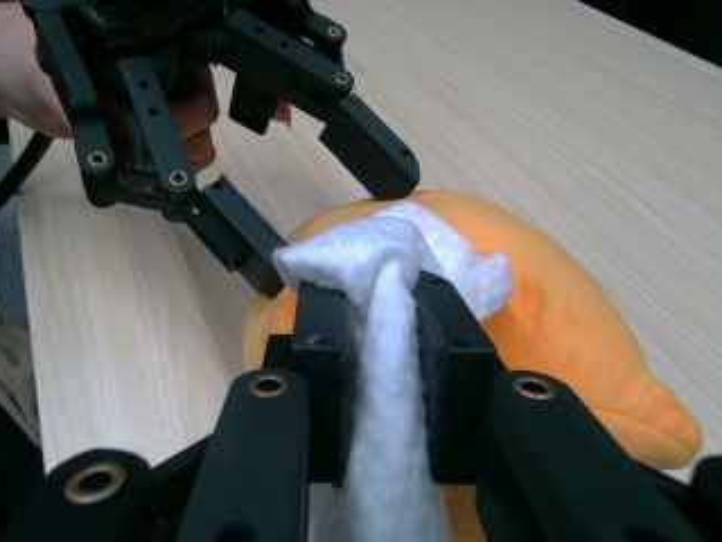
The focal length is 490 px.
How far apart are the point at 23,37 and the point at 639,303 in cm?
32.2

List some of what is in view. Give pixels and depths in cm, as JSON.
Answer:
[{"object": "white wipe", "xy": [386, 373], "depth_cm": 8.3}]

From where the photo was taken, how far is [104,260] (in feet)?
0.87

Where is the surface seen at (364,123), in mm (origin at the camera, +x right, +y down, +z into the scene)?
(1, -53, 176)

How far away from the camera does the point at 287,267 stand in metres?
0.10

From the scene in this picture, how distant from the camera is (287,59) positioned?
0.17m

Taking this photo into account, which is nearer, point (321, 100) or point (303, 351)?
point (303, 351)

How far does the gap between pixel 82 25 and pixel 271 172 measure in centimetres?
17.8

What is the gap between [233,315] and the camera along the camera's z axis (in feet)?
0.81

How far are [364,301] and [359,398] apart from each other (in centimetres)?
1.8

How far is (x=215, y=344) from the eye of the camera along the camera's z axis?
0.24 metres

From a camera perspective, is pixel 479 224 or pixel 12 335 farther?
pixel 12 335

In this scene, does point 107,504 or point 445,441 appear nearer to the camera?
point 107,504

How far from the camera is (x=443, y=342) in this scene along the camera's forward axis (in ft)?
0.25

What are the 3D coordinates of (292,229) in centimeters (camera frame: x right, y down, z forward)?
(-4.2, -2.5, 29.5)

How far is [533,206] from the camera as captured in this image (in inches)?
12.74

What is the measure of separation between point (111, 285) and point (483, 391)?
237 millimetres

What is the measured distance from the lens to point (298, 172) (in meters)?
0.33
